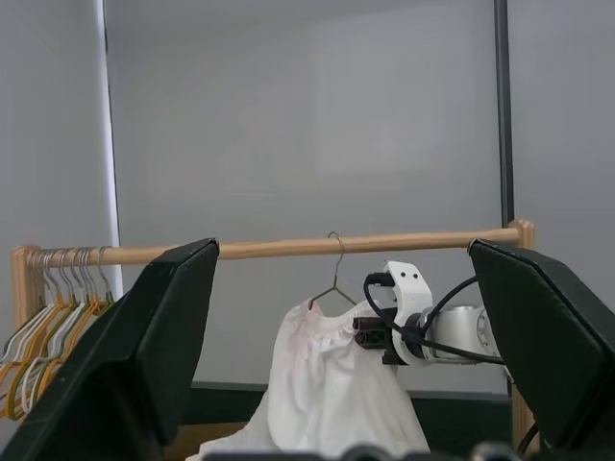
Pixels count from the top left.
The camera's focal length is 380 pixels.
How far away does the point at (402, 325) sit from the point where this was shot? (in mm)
The depth is 381 mm.

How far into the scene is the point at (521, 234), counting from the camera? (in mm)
553 mm.

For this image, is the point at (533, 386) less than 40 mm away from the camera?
No

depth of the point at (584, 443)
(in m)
Around 0.065 m.

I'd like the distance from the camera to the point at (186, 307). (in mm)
It's roughly 79 mm from the lens.

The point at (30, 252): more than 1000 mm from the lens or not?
No

